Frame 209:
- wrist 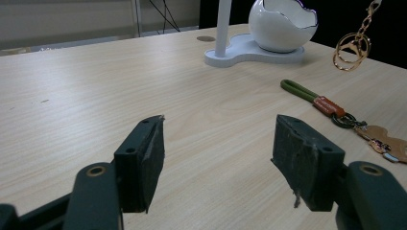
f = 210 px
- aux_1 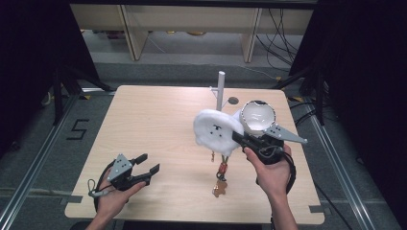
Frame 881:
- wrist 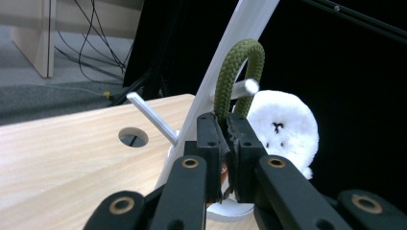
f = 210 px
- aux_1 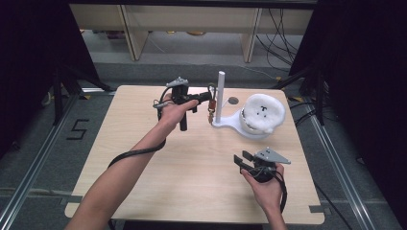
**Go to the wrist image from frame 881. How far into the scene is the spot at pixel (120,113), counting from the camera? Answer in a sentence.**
The distance from the camera to the spot at pixel (120,113) is 0.383 meters.

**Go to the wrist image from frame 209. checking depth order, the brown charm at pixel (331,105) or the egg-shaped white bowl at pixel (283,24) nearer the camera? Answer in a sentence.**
For the brown charm at pixel (331,105) versus the egg-shaped white bowl at pixel (283,24), closer to the camera is the brown charm.

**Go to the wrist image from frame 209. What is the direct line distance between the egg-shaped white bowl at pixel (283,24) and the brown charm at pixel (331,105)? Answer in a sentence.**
The estimated distance from the brown charm at pixel (331,105) to the egg-shaped white bowl at pixel (283,24) is 0.181 meters.

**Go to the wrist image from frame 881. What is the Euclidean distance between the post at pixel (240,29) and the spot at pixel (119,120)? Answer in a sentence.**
The direct distance between the post at pixel (240,29) and the spot at pixel (119,120) works out to 0.301 meters.

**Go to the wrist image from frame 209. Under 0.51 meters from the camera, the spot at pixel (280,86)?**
Yes

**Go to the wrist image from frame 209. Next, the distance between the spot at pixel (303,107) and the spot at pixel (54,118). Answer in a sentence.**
The straight-line distance between the spot at pixel (303,107) and the spot at pixel (54,118) is 0.314 meters.

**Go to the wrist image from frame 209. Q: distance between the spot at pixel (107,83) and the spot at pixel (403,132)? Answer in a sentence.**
The 3D distance between the spot at pixel (107,83) and the spot at pixel (403,132) comes to 0.399 meters.

